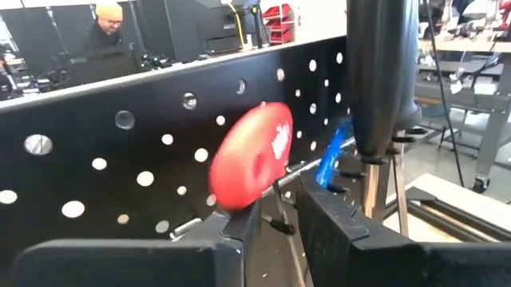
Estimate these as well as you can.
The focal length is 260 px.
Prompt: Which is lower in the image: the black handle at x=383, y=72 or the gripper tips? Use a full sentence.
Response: The gripper tips are lower in the image.

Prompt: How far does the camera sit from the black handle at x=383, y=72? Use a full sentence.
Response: Measured from the camera, the black handle at x=383, y=72 is 12.4 centimeters away.

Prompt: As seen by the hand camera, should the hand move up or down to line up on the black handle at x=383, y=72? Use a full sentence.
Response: To be aimed dead at the black handle at x=383, y=72, I should move in my camera view up.

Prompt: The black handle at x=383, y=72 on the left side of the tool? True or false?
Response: False

